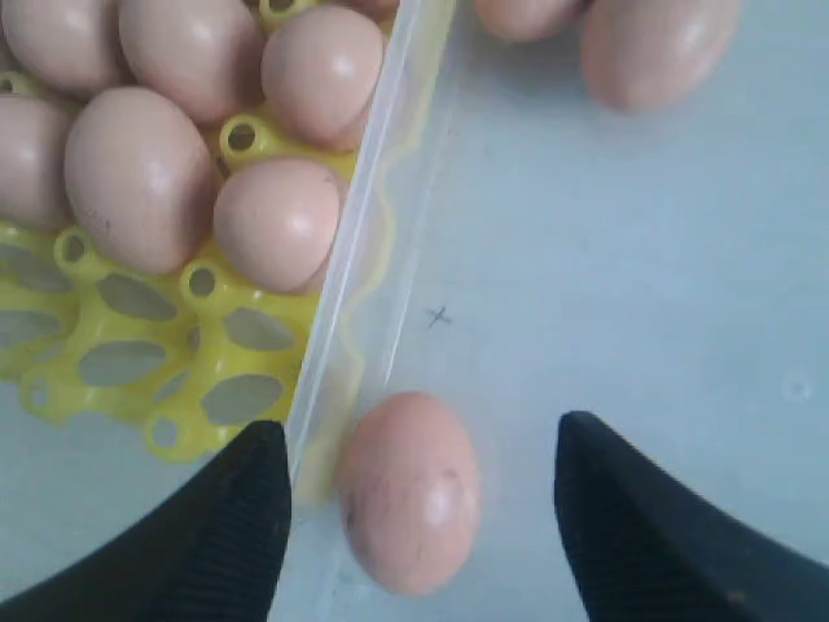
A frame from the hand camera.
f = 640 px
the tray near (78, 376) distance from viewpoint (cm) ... 21.1
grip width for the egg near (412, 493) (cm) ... 4.0
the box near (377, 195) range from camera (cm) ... 19.3
